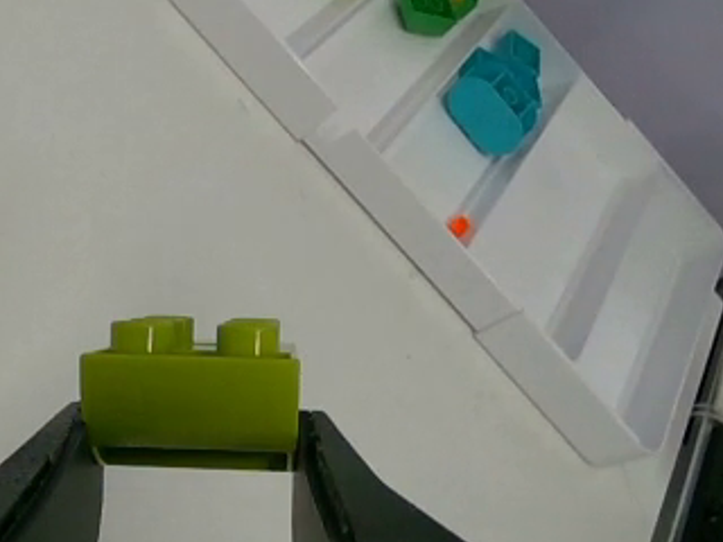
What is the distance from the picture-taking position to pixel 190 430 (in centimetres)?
12.4

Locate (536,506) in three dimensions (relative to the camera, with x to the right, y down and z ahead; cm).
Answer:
(10.8, 14.8, 56.4)

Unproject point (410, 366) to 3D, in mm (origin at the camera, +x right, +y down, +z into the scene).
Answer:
(28, 58, 542)

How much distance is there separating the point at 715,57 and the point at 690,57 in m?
0.018

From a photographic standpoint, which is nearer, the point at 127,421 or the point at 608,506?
the point at 127,421

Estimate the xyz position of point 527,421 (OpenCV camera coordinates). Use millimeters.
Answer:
(106, 98, 591)

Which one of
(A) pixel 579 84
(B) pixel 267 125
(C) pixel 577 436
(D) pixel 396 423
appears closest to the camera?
(D) pixel 396 423

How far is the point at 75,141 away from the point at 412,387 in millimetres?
242

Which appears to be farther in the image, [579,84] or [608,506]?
[579,84]

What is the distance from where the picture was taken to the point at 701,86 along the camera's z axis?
0.773 metres

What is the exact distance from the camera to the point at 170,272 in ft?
1.509

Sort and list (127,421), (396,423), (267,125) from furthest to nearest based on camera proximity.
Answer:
(267,125) > (396,423) > (127,421)

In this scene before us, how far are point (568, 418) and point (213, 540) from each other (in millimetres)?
277

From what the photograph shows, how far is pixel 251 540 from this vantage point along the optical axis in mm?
425

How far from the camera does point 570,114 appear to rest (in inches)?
29.95

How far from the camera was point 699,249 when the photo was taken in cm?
77.9

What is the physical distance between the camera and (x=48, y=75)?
18.17 inches

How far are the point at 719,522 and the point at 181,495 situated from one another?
41.3 cm

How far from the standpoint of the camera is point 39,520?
0.090 metres

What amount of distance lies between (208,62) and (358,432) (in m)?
0.242

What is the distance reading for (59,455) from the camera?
111mm

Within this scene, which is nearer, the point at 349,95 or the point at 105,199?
the point at 105,199

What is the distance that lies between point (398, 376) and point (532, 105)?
24.6 cm
